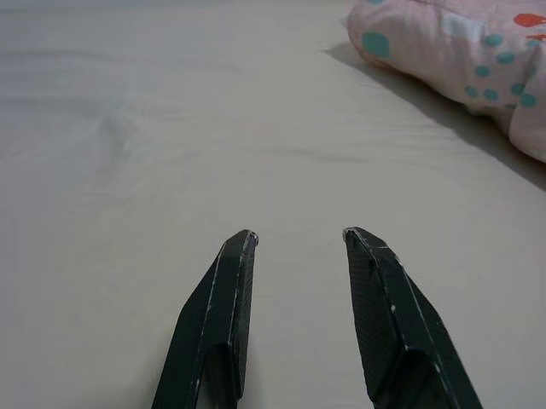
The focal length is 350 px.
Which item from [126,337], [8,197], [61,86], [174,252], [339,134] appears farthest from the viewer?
[61,86]

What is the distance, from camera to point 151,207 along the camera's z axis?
0.27m

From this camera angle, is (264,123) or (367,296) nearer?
(367,296)

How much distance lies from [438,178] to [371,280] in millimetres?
263

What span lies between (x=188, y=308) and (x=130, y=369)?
147mm

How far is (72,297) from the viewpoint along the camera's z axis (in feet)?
0.71

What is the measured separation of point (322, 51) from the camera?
512mm

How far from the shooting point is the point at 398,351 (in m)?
0.07

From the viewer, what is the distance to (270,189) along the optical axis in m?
0.29

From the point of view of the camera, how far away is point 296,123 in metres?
0.36

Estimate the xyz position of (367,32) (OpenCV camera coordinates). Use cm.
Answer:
(11.4, -21.5, 43.6)

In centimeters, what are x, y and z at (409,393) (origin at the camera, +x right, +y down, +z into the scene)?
(2.6, 3.8, 6.8)

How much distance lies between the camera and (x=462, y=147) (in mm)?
346

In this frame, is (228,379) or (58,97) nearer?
(228,379)

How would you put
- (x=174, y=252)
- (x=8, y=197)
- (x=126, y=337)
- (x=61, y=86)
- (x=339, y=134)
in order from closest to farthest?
(x=126, y=337)
(x=174, y=252)
(x=8, y=197)
(x=339, y=134)
(x=61, y=86)

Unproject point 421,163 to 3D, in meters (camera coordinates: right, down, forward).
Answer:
(0.136, -0.037, 0.325)

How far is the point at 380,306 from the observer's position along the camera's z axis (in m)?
0.08

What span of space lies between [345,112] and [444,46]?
4.74 inches

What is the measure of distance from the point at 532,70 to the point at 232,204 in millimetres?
285

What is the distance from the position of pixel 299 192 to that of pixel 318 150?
0.205 ft

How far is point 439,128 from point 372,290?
341 mm

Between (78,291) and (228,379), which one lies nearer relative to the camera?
(228,379)

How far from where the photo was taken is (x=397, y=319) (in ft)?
0.23
